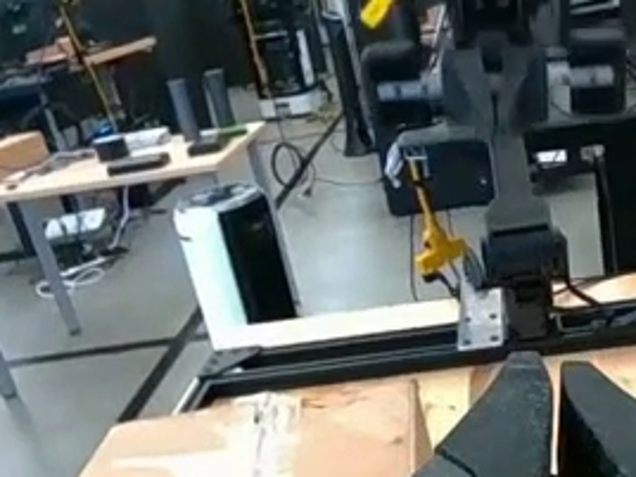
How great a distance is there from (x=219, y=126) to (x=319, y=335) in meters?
2.15

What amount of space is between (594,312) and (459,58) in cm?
41.1

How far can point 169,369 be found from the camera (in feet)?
9.76

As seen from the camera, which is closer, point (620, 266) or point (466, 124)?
point (466, 124)

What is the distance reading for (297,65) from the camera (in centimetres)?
531.4

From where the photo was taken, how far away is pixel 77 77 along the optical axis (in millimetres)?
4095

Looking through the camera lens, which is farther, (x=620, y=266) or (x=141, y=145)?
(x=141, y=145)

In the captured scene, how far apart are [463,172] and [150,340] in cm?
218.6

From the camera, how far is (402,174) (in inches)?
57.17

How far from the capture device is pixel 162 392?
2.81 m

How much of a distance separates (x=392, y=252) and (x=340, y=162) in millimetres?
1824

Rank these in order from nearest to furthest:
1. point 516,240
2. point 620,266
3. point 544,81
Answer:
point 544,81 → point 516,240 → point 620,266

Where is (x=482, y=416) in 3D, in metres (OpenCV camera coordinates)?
(0.018, 0.020, 0.083)

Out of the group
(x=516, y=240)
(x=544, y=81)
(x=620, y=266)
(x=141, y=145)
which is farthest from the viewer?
(x=141, y=145)

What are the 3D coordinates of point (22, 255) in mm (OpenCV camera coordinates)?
(-1492, 90, 4383)

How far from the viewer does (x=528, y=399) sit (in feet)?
0.28

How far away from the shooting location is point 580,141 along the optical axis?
3.968 feet

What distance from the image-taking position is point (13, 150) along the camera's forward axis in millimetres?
2994

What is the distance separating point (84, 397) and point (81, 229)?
147.1 centimetres

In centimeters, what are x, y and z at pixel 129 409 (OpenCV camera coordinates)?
(-61.4, 57.7, 275.8)

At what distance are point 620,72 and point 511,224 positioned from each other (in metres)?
0.27

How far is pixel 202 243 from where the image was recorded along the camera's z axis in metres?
1.41
